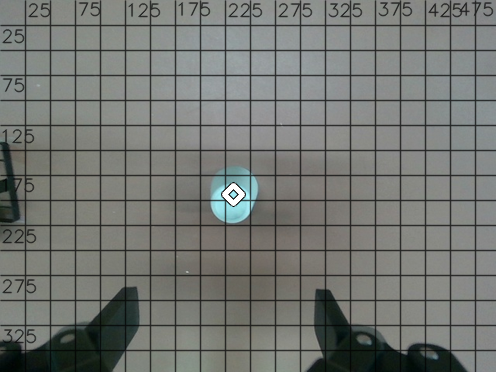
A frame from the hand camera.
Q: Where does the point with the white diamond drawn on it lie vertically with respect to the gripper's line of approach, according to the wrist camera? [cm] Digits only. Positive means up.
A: 2.2
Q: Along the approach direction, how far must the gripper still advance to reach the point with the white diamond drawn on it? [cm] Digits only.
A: 24.3
